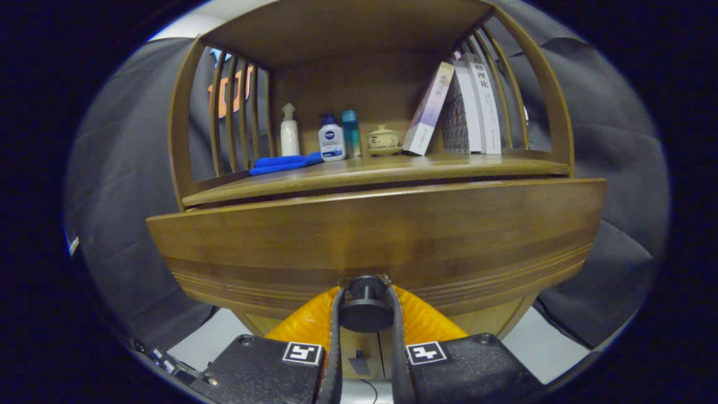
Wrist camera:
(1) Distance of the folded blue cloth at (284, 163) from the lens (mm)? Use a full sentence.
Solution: The z-distance from the camera to the folded blue cloth at (284, 163) is 404 mm.
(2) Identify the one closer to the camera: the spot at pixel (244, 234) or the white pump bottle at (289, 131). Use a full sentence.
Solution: Between the spot at pixel (244, 234) and the white pump bottle at (289, 131), the one that comes first in depth is the spot at pixel (244, 234).
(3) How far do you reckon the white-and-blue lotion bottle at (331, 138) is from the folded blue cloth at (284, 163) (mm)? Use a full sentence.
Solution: The estimated distance from the folded blue cloth at (284, 163) to the white-and-blue lotion bottle at (331, 138) is 142 mm.
